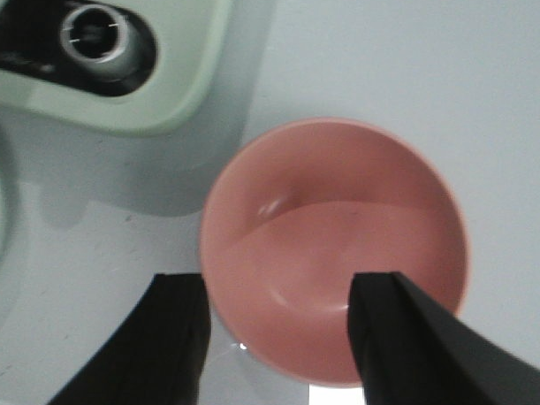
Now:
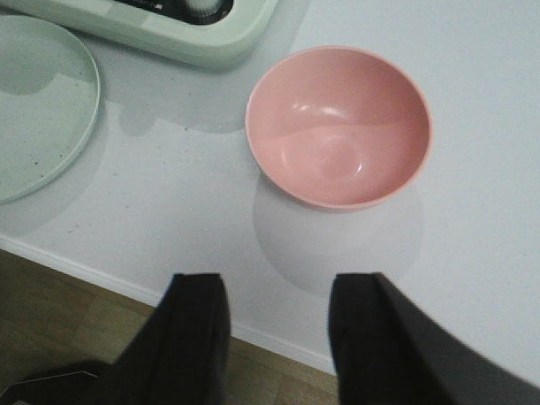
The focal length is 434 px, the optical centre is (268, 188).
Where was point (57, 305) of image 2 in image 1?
hidden
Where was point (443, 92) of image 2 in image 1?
[475, 124]
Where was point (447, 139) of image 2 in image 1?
[480, 199]
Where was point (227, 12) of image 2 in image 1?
[151, 71]
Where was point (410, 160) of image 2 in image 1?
[430, 264]
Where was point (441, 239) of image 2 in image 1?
hidden
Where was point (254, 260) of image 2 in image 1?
[234, 393]
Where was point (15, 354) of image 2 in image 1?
hidden
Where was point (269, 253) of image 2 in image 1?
[251, 382]
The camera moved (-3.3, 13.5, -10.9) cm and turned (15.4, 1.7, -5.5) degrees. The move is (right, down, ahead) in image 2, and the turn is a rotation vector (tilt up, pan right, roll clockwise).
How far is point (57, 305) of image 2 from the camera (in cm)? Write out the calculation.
Same point in image 1: hidden, so can't triangulate
Depth by eye ≈ 107.2 cm
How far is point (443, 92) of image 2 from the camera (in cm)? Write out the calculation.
Same point in image 1: (475, 124)
Lens distortion: small
Without the rotation = (475, 124) rotated by (-15.4, -1.7, 5.5) degrees = (459, 261)
Shift in y = 261 - 92 = 169 px
Pixels from centre = 261 - 188 = 73 px
Depth = (focal length * move down - pixels from centre * move ahead) / shift = (434 * 13.5 - 73 * (-10.9)) / 169 = (5859 - (-795.7)) / 169 = 6654.7 / 169 = 39.4 cm
